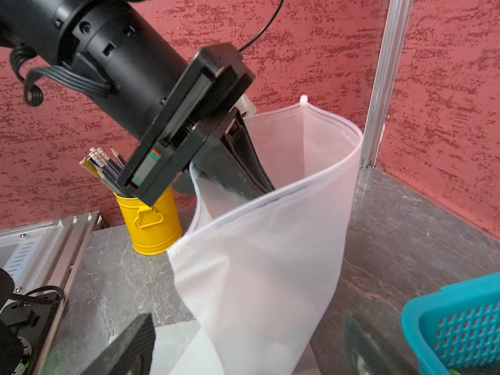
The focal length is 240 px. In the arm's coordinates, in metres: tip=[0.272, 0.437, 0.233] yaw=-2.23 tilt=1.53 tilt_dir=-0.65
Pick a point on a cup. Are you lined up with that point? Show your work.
Cup: pixel (152, 224)
Spot straight below the gripper: below the image
Gap right in the image ≈ -0.170 m
Gap up in the image ≈ 0.262 m
Image right, in the arm's axes = (cos(yaw), sin(yaw)) = (cos(-2.23), sin(-2.23)) = (-0.612, -0.790)
Image up, in the arm's axes = (-sin(yaw), cos(yaw)) = (0.790, -0.612)
Move = gap right × image right + gap up × image up = -0.170 × (-0.612, -0.790) + 0.262 × (0.790, -0.612) = (0.311, -0.026) m
New position = tip + move = (0.272, 0.437) + (0.311, -0.026) = (0.583, 0.411) m
Distance to move = √(0.311² + (-0.026)²) = 0.312 m
Lined up (within 0.02 m)? 0.312 ≥ 0.02, so no
